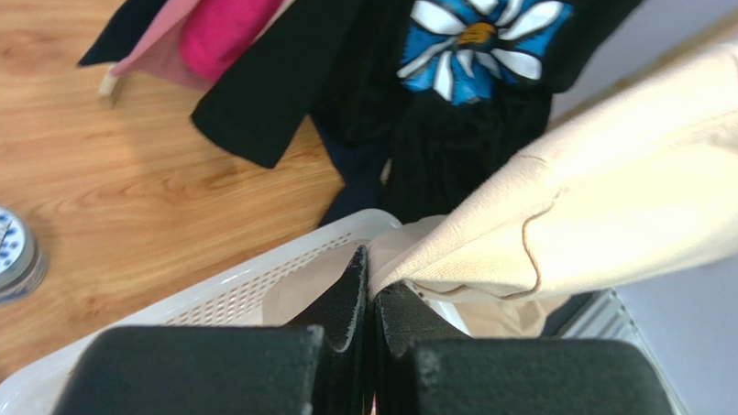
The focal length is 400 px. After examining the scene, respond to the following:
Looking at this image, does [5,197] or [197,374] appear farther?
[5,197]

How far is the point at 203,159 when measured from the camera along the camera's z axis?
0.459 metres

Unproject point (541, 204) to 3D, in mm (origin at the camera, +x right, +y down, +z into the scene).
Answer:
(56, -1, 127)

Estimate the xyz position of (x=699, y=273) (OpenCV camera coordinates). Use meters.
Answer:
(0.531, 0.106, 0.621)

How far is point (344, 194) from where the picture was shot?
49.9cm

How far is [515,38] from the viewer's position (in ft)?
1.504

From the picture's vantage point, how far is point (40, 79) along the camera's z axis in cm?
40.7

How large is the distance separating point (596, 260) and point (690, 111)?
5.9cm

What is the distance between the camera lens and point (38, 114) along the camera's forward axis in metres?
0.394

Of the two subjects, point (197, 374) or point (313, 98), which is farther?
point (313, 98)

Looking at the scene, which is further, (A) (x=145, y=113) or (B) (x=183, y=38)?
(A) (x=145, y=113)

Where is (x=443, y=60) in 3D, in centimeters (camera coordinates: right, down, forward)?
(9.1, -18.1, 48.5)

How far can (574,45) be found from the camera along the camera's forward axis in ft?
1.605

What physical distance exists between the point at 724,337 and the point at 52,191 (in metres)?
0.927

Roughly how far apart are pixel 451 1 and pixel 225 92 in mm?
247

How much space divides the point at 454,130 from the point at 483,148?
0.057m

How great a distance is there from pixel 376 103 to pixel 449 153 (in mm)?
114

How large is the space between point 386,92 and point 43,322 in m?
0.399

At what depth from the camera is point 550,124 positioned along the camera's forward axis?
0.663 metres

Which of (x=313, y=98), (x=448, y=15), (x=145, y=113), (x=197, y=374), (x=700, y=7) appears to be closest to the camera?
(x=197, y=374)

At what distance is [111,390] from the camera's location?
0.101 feet

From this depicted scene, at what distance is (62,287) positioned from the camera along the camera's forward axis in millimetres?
351

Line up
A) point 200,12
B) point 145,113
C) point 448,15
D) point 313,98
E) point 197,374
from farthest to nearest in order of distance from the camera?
point 145,113 > point 448,15 > point 313,98 > point 200,12 > point 197,374
